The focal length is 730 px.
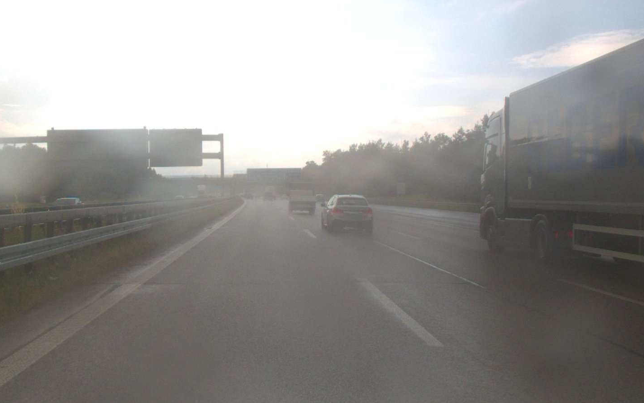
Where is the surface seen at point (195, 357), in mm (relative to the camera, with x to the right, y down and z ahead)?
(-1188, 1392, 6814)

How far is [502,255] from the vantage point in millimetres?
18502

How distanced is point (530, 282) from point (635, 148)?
285cm

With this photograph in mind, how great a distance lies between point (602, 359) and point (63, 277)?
27.8 feet

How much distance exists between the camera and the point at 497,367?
6.46 meters

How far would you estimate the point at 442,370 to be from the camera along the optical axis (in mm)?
6446

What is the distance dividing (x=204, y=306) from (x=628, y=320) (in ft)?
18.0

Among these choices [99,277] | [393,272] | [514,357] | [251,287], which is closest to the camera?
[514,357]

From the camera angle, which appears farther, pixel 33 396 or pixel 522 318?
pixel 522 318

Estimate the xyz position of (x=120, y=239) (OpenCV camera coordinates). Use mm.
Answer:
(-5449, 968, 19476)

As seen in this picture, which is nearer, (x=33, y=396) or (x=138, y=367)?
(x=33, y=396)

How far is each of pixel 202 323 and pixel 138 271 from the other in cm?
626

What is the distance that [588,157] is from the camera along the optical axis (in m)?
14.4

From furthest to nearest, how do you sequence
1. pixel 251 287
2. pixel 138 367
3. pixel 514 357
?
pixel 251 287, pixel 514 357, pixel 138 367

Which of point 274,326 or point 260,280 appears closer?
point 274,326

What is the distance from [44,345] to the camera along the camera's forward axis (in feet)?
23.5

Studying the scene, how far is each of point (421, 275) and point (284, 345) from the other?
6.75 metres

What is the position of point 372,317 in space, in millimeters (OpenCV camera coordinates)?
(615, 1354, 9008)

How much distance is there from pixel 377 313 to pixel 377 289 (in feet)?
7.31

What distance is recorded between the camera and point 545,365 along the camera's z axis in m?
6.58

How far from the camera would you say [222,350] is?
23.4 feet

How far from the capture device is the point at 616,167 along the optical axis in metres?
13.4

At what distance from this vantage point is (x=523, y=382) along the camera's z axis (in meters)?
6.15
